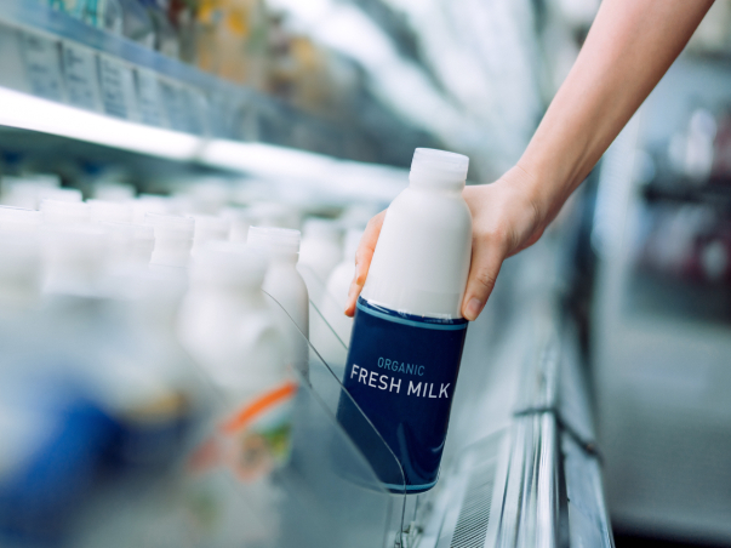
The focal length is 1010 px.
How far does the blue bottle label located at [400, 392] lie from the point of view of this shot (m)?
0.565 m
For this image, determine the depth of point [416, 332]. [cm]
55.7 cm
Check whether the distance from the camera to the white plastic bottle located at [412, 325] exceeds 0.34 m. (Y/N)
Y
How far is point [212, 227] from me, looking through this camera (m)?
0.689 m
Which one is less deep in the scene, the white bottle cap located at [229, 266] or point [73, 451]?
point [73, 451]
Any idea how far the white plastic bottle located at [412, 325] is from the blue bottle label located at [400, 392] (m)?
0.039 m
